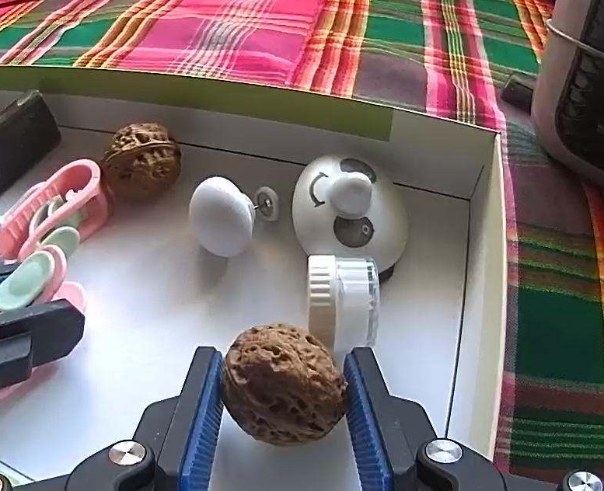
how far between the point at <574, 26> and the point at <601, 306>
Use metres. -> about 0.104 metres
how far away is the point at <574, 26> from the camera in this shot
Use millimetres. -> about 145 millimetres
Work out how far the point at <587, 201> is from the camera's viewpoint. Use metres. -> about 0.179 metres
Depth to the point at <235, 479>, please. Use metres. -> about 0.114 metres
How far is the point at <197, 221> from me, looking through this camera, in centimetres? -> about 14.8 centimetres
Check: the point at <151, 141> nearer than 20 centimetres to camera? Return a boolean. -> true
